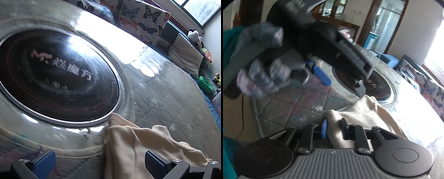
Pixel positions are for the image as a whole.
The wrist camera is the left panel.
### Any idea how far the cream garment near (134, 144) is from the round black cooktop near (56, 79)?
148 mm

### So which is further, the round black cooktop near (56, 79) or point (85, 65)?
point (85, 65)

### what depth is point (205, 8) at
2587 mm

